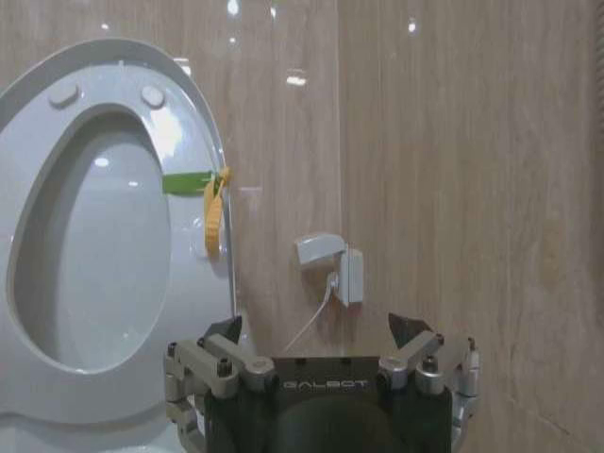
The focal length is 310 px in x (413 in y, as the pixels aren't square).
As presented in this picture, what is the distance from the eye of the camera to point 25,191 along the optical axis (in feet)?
1.345

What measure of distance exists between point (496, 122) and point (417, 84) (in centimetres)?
17.2

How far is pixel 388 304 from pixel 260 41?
59.5 cm

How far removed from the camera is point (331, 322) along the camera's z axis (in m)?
0.790

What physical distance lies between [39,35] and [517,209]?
0.992 m

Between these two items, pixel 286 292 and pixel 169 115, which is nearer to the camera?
pixel 169 115

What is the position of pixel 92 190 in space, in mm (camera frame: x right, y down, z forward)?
(-341, -49, 481)

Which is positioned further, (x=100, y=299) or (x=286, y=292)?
(x=286, y=292)

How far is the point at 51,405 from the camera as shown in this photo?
39.6 centimetres

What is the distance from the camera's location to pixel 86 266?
1.524 feet

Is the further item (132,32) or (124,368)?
(132,32)

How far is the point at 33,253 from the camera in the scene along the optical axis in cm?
43.0

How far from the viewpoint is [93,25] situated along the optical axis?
73.0 cm

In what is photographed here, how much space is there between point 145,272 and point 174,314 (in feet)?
0.363

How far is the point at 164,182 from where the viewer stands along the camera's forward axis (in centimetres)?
44.2

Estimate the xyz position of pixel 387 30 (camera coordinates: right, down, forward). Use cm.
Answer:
(16.7, -30.5, 61.4)

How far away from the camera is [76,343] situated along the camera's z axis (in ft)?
1.448

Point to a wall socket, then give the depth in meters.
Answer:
[350, 276], 0.701 meters
